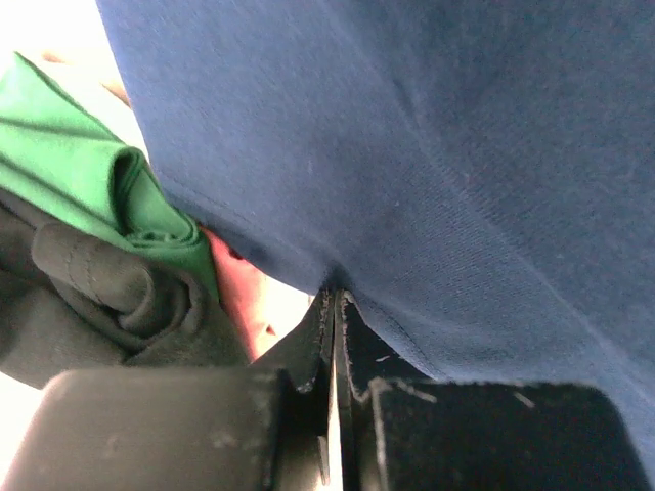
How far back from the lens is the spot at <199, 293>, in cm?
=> The depth of the spot at <199, 293> is 12.4cm.
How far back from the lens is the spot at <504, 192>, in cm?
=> The depth of the spot at <504, 192> is 7.4cm.
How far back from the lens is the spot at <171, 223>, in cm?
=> The depth of the spot at <171, 223> is 14.6cm.
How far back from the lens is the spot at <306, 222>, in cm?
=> The depth of the spot at <306, 222> is 11.6cm.
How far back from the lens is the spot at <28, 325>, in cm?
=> The depth of the spot at <28, 325> is 12.8cm.
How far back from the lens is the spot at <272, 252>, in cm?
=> The depth of the spot at <272, 252> is 13.7cm.
